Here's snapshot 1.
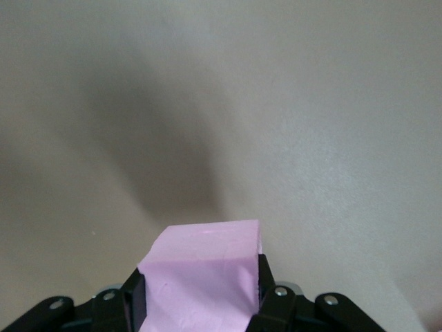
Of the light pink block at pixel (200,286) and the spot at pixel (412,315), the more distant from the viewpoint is the spot at pixel (412,315).
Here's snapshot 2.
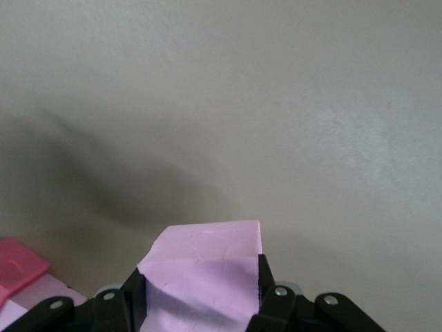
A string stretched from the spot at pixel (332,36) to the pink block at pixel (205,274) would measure 25 cm.
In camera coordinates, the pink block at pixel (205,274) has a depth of 12 cm.
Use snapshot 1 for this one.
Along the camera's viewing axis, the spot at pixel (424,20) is 23 cm out.
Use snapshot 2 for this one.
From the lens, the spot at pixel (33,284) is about 30 cm away.
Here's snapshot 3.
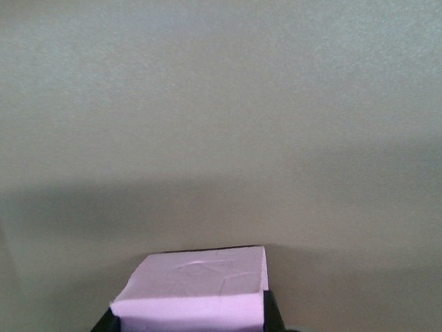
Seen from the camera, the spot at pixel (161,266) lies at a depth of 16 cm.
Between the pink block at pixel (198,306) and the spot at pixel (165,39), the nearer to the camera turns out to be the pink block at pixel (198,306).
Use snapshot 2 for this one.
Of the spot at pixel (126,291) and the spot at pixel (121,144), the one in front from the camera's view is the spot at pixel (126,291).
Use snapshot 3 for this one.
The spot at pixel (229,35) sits 17 cm from the camera.
